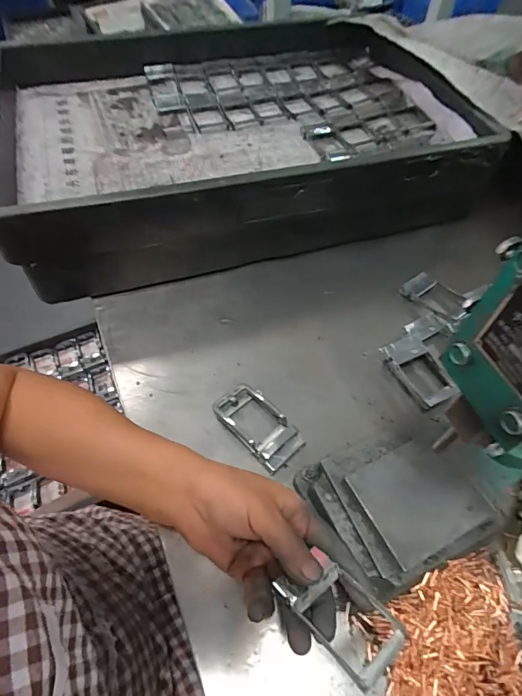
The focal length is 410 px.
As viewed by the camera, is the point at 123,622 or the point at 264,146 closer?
the point at 123,622

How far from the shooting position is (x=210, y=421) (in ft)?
1.17

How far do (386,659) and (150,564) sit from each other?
1.113 ft

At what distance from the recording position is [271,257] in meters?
0.47

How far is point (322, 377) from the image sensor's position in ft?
1.28

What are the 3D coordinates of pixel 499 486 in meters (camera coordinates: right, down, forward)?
(0.189, 0.110, 0.310)

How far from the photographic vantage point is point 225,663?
0.26 m

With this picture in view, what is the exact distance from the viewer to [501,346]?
0.16m

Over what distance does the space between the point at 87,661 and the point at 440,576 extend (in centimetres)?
25.9

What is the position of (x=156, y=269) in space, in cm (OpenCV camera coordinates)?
(-10.7, -7.9, 42.8)

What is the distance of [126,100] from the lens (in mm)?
551

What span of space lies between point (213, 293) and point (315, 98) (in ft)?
1.07

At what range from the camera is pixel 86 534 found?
458mm

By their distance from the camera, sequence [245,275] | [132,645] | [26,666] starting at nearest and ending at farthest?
[26,666], [132,645], [245,275]

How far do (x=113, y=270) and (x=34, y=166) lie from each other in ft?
0.56

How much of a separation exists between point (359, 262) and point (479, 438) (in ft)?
1.08

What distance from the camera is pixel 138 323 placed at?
1.385 feet

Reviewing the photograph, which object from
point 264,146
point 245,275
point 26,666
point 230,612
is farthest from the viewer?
point 264,146

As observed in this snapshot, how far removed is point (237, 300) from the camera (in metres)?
0.43

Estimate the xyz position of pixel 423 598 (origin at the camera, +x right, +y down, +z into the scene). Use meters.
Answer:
(0.115, 0.177, 0.272)

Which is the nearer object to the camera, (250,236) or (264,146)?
(250,236)

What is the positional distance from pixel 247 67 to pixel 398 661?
0.69 metres

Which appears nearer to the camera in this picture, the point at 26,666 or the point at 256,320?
the point at 26,666
